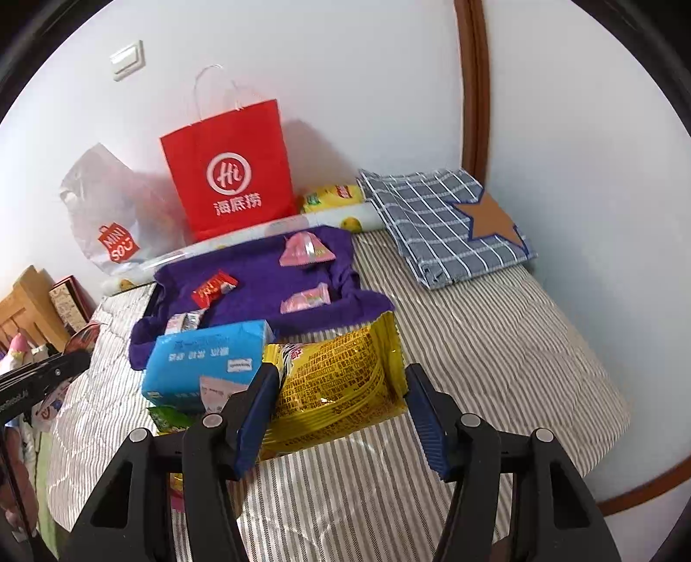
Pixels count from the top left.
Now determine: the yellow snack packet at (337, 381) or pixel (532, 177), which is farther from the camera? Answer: Pixel (532, 177), by depth.
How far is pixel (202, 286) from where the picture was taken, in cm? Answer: 38.9cm.
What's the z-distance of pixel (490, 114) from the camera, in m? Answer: Around 0.501m.
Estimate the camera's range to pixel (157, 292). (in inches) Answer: The depth is 15.2in.
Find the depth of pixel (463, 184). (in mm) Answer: Maybe 523mm.
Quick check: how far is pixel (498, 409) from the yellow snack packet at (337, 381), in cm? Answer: Around 23.9cm, point to point.
